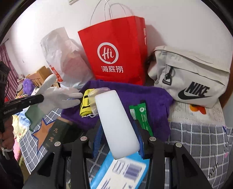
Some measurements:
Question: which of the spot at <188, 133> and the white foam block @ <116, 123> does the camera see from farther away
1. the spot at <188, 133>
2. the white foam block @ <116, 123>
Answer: 1

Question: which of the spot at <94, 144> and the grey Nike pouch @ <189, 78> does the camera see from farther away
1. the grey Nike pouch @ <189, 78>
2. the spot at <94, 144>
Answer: 1

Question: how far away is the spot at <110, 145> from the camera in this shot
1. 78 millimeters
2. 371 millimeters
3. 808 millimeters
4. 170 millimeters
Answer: 1

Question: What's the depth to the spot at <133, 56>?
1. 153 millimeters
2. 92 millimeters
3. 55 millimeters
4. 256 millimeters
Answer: 4

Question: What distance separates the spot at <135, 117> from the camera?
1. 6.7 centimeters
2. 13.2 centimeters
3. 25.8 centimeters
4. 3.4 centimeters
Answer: 3

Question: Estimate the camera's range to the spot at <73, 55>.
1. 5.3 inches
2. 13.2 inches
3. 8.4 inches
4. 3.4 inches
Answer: 2

